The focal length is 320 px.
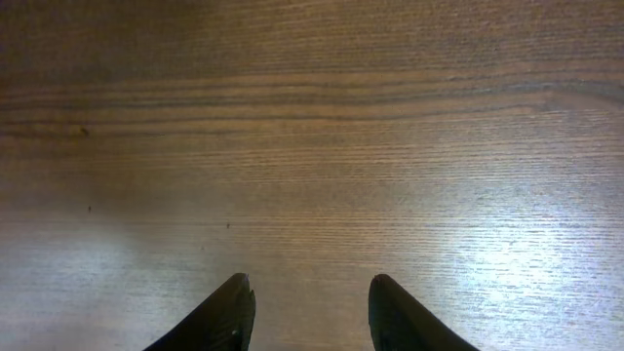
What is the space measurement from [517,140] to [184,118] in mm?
212

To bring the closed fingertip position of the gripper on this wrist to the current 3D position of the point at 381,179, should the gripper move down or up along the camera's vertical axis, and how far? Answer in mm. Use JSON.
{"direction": "up", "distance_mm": 31}

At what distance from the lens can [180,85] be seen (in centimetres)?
21.0

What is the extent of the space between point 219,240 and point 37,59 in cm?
18.1

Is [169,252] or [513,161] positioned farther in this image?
[169,252]

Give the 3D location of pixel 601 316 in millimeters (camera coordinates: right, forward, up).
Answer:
(196, 211, -95)

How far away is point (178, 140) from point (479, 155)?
0.651 feet

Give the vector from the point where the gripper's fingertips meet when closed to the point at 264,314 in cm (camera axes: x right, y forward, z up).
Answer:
(-3.6, 15.9, -7.8)

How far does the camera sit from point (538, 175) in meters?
0.191

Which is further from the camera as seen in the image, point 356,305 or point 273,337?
point 273,337

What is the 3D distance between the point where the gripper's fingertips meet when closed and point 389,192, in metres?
0.128

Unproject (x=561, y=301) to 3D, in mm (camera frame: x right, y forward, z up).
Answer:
(171, 212, -86)

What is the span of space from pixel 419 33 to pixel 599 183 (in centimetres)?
14.0

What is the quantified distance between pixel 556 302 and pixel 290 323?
190 mm

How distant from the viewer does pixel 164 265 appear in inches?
10.05

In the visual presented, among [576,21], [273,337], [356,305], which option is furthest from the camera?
[273,337]

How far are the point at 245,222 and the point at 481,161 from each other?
0.536ft

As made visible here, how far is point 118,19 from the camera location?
0.204 meters

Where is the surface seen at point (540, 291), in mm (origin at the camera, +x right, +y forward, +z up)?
(157, 212, -79)

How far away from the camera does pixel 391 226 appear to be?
0.707 feet

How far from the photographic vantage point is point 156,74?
0.211 m

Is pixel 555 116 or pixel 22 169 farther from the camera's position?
pixel 22 169

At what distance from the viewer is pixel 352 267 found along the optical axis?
22.9cm

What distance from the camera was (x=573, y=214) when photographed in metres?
0.194

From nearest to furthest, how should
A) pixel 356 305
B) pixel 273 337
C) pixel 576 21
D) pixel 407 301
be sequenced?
pixel 407 301
pixel 576 21
pixel 356 305
pixel 273 337

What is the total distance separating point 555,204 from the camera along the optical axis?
0.194m

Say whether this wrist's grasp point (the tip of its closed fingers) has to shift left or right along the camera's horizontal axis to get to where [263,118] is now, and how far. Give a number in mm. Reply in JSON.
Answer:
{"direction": "left", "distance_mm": 30}
